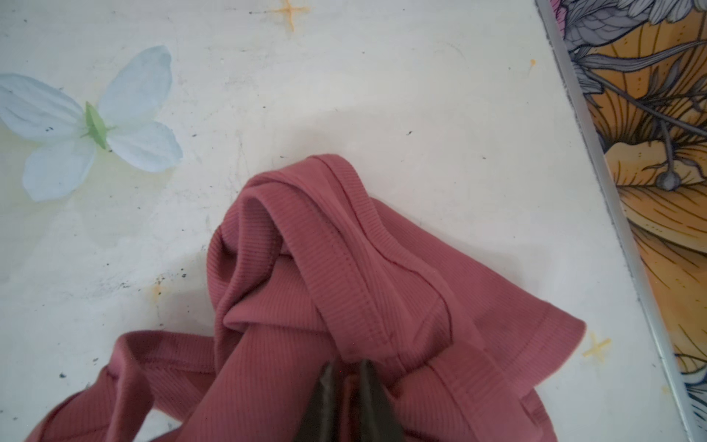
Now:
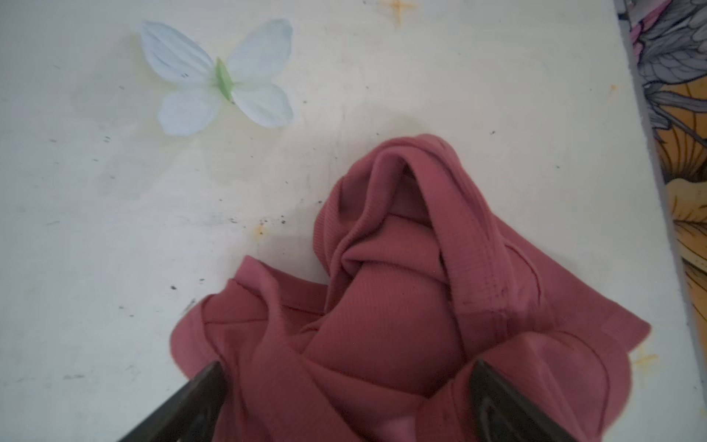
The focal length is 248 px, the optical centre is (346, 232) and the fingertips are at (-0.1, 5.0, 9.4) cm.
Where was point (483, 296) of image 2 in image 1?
[369, 346]
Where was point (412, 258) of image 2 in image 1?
[290, 315]
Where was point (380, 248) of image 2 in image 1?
[258, 307]
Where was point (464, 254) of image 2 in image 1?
[341, 304]
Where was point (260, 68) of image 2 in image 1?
[137, 107]
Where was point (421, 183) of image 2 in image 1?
[281, 229]
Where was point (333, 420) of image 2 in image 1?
out of view
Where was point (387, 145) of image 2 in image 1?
[251, 185]
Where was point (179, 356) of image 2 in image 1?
out of view
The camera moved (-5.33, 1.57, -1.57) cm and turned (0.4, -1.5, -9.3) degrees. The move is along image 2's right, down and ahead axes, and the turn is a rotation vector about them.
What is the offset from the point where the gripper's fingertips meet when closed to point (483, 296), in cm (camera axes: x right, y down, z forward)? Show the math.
In image 1: (369, 346)
Lens distortion: small
Without the rotation = (369, 346) rotated by (-0.4, 1.5, 9.3) degrees = (357, 351)
Disparity in x = 357 − 483 = -126 px
Pixels from centre = 357 − 346 = 11 px
Depth = (focal length × move right − pixels from centre × move ahead) / disparity = (248 × (-5.33) − 11 × (-1.57)) / (-126) = (-1321.84 − (-17.27)) / (-126) = -1304.57 / (-126) = 10.4 cm
Right of the camera ≈ 5.8 cm
Down from the camera ≈ 2.5 cm
From the fingertips = (right, down, depth) − fingertips = (5.8, 2.5, 10.4) − (-0.1, 5.0, 9.4) = (5.9, -2.5, 1.0) cm
Between the fingers? no
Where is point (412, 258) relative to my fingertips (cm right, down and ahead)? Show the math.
In image 1: (290, 315)
Lens distortion: small
Without the rotation = (290, 315) rotated by (-0.4, 1.5, 9.3) degrees = (284, 307)
Disparity in x = 284 − 412 = -128 px
Pixels from centre = 284 − 346 = -62 px
Depth = (focal length × move right − pixels from centre × move ahead) / disparity = (248 × (-5.33) − (-62) × (-1.57)) / (-128) = (-1321.84 − 97.34) / (-128) = -1419.18 / (-128) = 11.1 cm
Right of the camera = (x − centre x) × depth / focal length = (412 − 346) × 11.1 / 248 = 3.0 cm
Down from the camera = (y − centre y) × depth / focal length = (258 − 232) × 11.1 / 248 = 1.2 cm
From the fingertips = (right, down, depth) − fingertips = (3.0, 1.2, 11.1) − (-0.1, 5.0, 9.4) = (3.1, -3.8, 1.7) cm
Between the fingers? no
